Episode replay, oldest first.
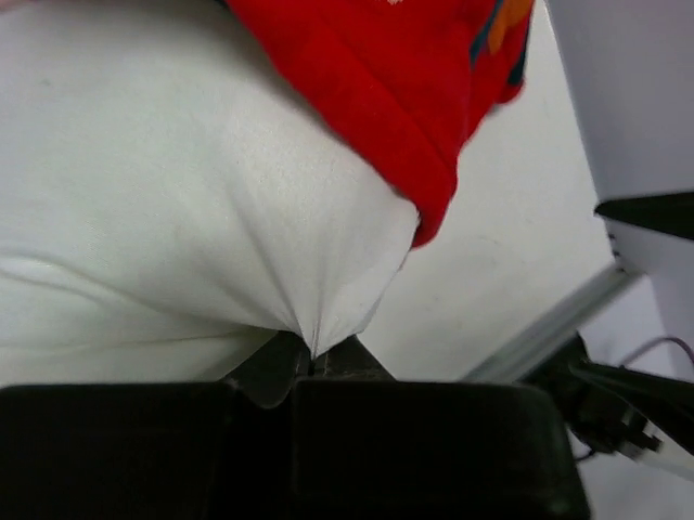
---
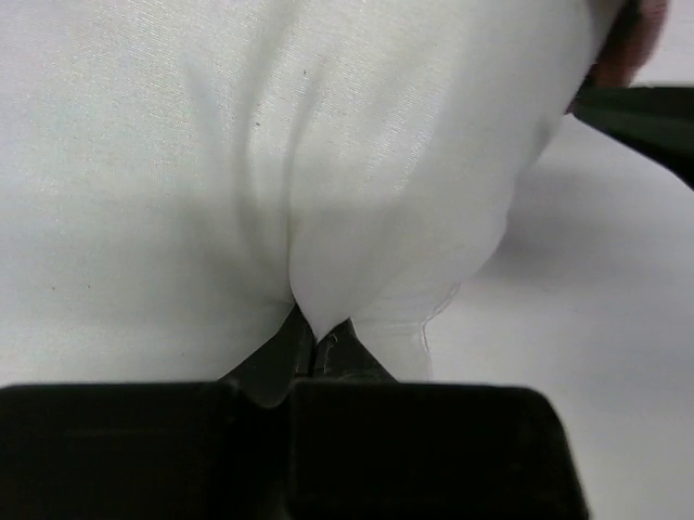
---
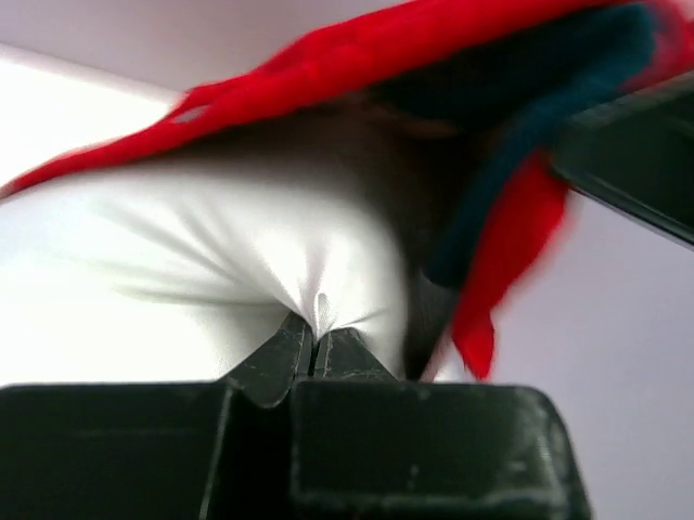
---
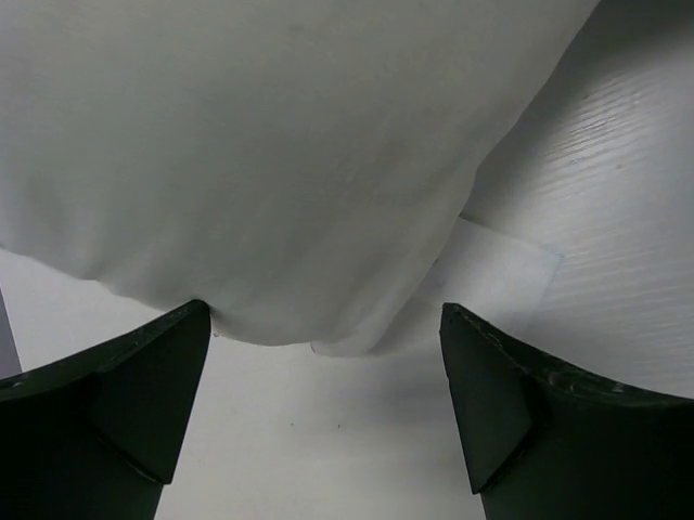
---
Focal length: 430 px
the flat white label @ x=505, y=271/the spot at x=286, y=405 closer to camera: flat white label @ x=505, y=271
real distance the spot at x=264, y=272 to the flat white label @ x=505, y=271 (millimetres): 126
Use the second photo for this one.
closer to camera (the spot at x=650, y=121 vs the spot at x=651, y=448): spot at x=650, y=121
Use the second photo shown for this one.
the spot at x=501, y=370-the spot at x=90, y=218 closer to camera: spot at x=90, y=218
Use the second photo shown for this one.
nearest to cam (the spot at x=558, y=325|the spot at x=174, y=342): spot at x=174, y=342
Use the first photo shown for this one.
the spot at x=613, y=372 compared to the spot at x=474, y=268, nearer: spot at x=613, y=372
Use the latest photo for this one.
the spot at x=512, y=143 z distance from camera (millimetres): 201
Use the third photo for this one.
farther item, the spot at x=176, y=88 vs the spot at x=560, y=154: spot at x=176, y=88
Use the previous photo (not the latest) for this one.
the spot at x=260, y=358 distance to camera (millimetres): 94
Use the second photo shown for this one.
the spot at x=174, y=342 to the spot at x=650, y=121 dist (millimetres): 206
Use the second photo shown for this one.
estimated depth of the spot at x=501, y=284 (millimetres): 300
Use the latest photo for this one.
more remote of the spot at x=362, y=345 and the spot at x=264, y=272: spot at x=362, y=345
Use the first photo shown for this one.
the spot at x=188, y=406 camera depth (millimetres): 34
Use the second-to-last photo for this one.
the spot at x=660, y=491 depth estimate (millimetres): 628
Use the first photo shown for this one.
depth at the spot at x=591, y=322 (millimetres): 623
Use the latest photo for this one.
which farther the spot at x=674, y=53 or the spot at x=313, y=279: spot at x=674, y=53
